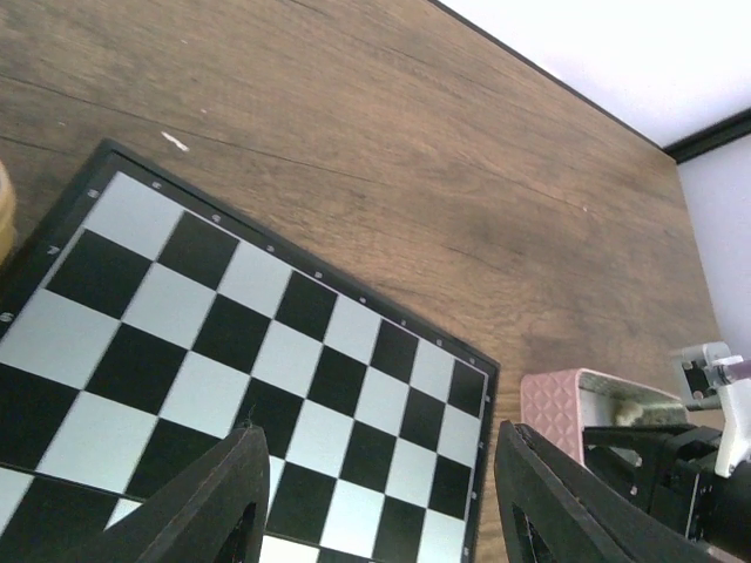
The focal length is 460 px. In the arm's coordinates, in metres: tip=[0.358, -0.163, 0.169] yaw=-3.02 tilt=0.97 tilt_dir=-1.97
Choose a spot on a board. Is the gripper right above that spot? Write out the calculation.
Board: at (166, 323)
Where the gripper would land: (197, 456)
Error right in the picture: about -0.021 m
Error up in the picture: about 0.058 m
Picture right, in the arm's axes = (cos(yaw), sin(yaw)) = (cos(-3.02), sin(-3.02)) = (-0.993, -0.121)
Picture up, in the arm's axes = (-sin(yaw), cos(yaw)) = (0.121, -0.993)
Move = error right * picture right + error up * picture up = -0.021 * (-0.993, -0.121) + 0.058 * (0.121, -0.993) = (0.028, -0.055) m
New position = tip + move = (0.358, -0.163) + (0.028, -0.055) = (0.386, -0.218) m
Length of the move = sqrt(0.028^2 + (-0.055)^2) = 0.062 m
Lined up (within 0.02 m)? 0.062 >= 0.02, so no
